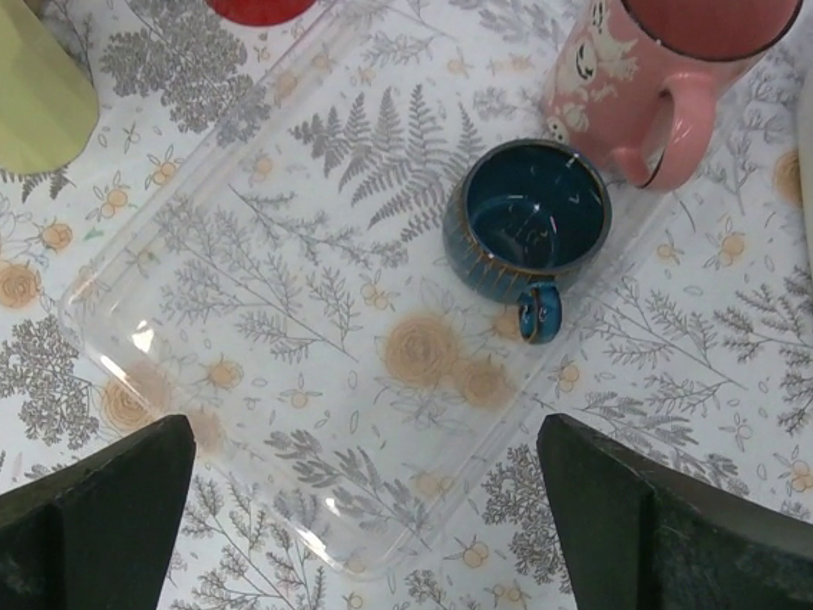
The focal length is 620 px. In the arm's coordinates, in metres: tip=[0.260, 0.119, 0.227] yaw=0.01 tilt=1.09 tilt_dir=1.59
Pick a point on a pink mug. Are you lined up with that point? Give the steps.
Pink mug: pixel (655, 56)
Where the gripper would land if it went straight down: (374, 463)
Offset right in the picture ≈ 0.128 m
Offset up in the picture ≈ 0.174 m
Picture right, in the arm's axes = (cos(yaw), sin(yaw)) = (cos(0.01), sin(0.01)) = (1.000, 0.010)
Picture up, in the arm's axes = (-sin(yaw), cos(yaw)) = (-0.010, 1.000)
Move = offset right * picture right + offset up * picture up = 0.128 * (1.000, 0.010) + 0.174 * (-0.010, 1.000) = (0.126, 0.175) m
Goal = tip + move = (0.260, 0.119) + (0.126, 0.175) = (0.386, 0.294) m
Length of the move = sqrt(0.126^2 + 0.175^2) = 0.216 m
Lined up (within 0.02 m)? 0.216 >= 0.02, so no
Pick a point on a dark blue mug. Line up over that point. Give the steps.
Dark blue mug: pixel (529, 204)
Where the gripper would land if it went straight down: (374, 463)
Offset right in the picture ≈ 0.096 m
Offset up in the picture ≈ 0.153 m
Picture right, in the arm's axes = (cos(yaw), sin(yaw)) = (cos(0.01), sin(0.01)) = (1.000, 0.010)
Picture up, in the arm's axes = (-sin(yaw), cos(yaw)) = (-0.010, 1.000)
Move = offset right * picture right + offset up * picture up = 0.096 * (1.000, 0.010) + 0.153 * (-0.010, 1.000) = (0.094, 0.154) m
Goal = tip + move = (0.260, 0.119) + (0.094, 0.154) = (0.354, 0.273) m
Length of the move = sqrt(0.094^2 + 0.154^2) = 0.180 m
Lined up before moving (within 0.02 m)? 0.180 >= 0.02, so no
